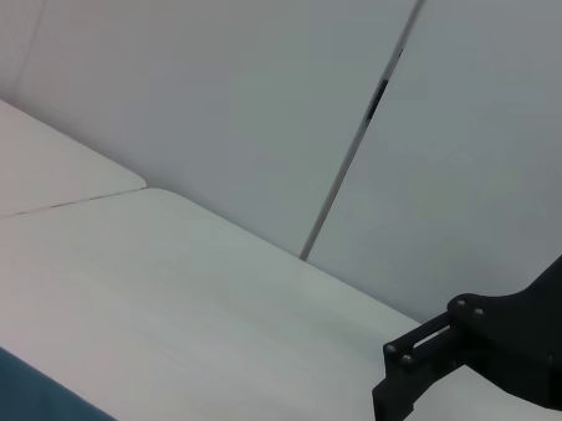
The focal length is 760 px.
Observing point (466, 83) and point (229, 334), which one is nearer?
point (229, 334)

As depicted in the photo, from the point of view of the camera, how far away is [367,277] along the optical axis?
77.7 cm

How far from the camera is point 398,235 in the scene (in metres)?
0.762

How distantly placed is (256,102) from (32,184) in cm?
24.0

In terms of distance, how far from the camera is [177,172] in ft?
2.722

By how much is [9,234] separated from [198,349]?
171mm

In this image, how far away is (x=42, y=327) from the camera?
1.547 ft

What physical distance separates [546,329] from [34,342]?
28.8 cm

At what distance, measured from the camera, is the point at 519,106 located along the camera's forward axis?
709 mm

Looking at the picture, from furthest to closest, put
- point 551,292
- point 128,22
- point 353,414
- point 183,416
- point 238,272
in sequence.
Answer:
point 128,22 → point 238,272 → point 353,414 → point 183,416 → point 551,292

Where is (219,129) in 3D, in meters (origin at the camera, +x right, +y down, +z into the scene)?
(-0.065, -0.086, 0.807)

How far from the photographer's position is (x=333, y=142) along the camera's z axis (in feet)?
2.526

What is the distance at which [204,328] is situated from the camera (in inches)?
21.84

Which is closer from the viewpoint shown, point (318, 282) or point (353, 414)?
point (353, 414)

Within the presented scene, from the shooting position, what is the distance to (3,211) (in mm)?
601

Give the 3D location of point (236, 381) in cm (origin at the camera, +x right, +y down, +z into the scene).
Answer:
(-2.9, 11.3, 50.3)

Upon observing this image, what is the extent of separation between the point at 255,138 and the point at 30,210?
257 mm

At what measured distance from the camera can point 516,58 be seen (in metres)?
0.703

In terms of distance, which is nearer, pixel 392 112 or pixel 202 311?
pixel 202 311

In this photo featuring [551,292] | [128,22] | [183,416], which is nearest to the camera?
[551,292]

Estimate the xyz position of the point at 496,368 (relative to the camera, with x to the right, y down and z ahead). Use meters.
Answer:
(0.099, 0.072, 0.346)

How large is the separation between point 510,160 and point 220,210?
0.303 meters

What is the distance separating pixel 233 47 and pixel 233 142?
9.8 centimetres
